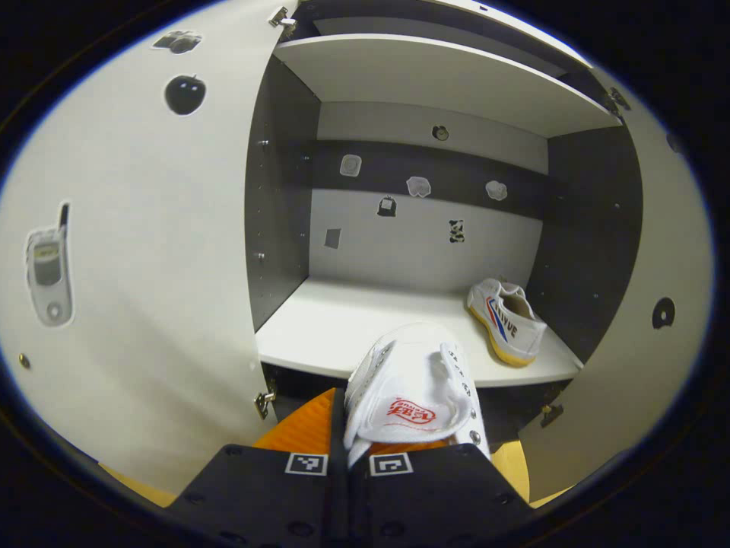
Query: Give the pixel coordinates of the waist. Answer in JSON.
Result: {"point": null}
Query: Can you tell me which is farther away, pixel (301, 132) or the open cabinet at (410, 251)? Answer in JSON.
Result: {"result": "open cabinet at (410, 251)"}
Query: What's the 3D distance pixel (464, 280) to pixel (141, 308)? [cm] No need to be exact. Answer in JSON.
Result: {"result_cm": 52}
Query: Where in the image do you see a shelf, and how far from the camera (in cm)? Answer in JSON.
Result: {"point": [334, 335], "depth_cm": 31}
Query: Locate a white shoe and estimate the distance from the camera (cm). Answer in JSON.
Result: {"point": [411, 396], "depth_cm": 11}
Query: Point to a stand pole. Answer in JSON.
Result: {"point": null}
